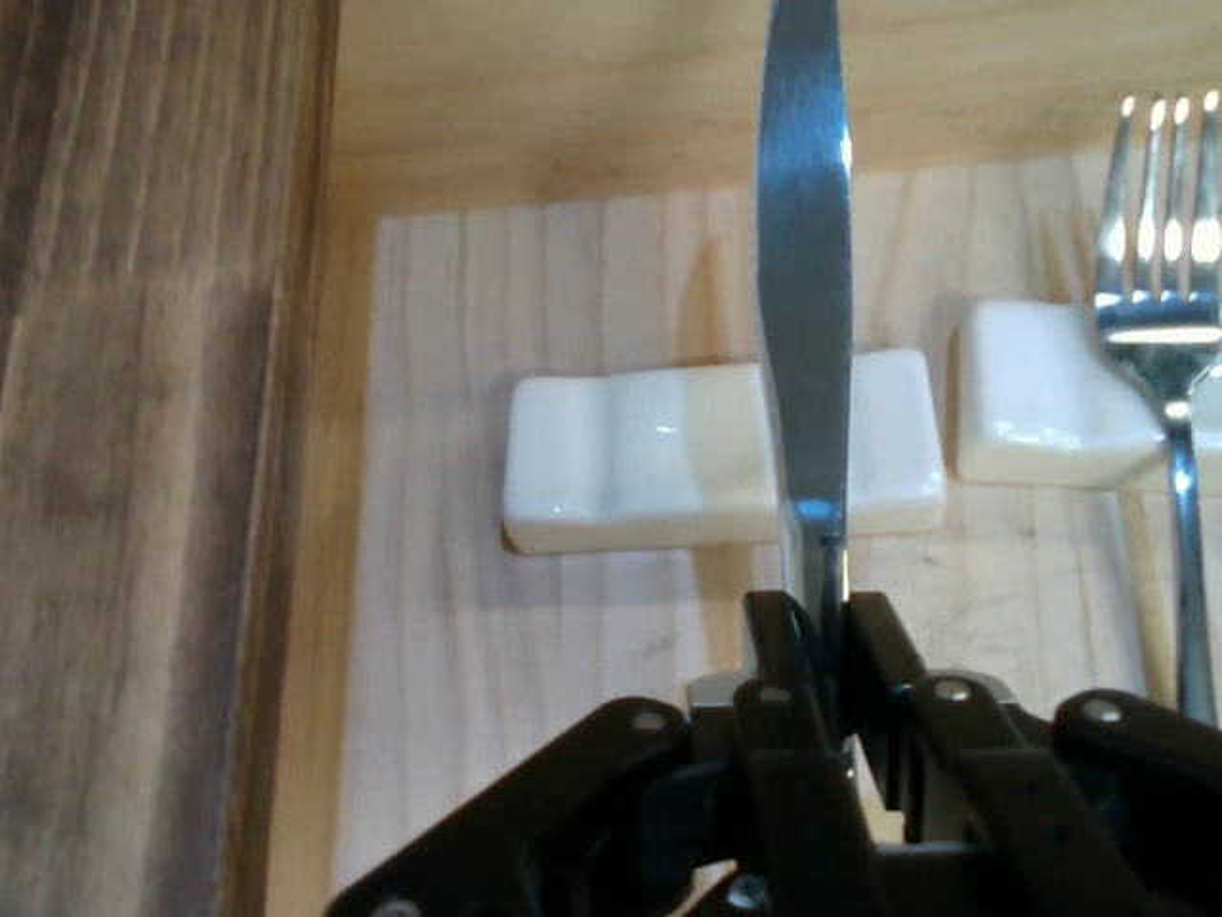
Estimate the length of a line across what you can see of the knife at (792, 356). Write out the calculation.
True size ~ 1.3 cm
Edge pixels: (762, 356), (850, 356)
Size in the image = 850 - 762 = 88 px
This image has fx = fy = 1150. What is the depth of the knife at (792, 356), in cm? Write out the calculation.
Distance = focal length * true size / size in the image = 1150 * 1.3 / 88 = 17.0 cm
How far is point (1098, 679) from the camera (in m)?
0.266
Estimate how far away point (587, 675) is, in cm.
28.3
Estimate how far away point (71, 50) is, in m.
0.231
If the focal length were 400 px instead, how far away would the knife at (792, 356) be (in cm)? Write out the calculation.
Distance = focal length * true size / size in the image = 400 * 1.3 / 88 = 5.9 cm
